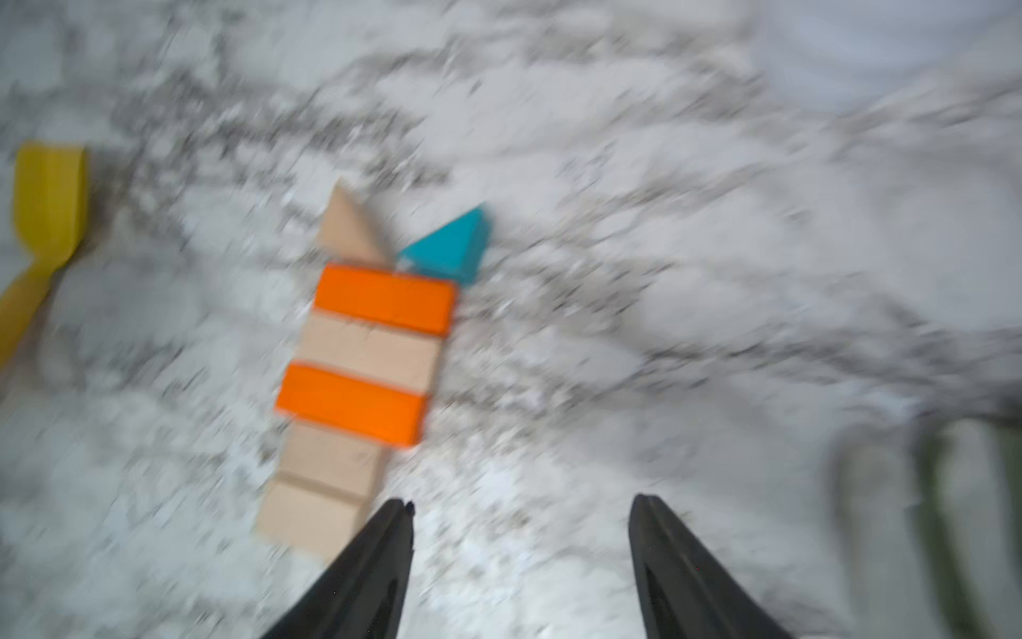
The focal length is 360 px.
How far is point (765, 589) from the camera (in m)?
0.170
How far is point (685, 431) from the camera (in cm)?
19.1
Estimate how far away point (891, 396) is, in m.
0.183
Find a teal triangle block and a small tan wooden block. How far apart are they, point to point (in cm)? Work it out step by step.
Teal triangle block: at (445, 256), depth ~ 20.0 cm
Small tan wooden block: at (370, 351), depth ~ 20.9 cm
Offset in the image plane ~ 6.8 cm
Depth offset = 20.9 - 20.0 = 0.9 cm
Distance = sqrt(offset in the image plane**2 + depth offset**2) = sqrt(6.8**2 + 0.9**2) = 6.9 cm
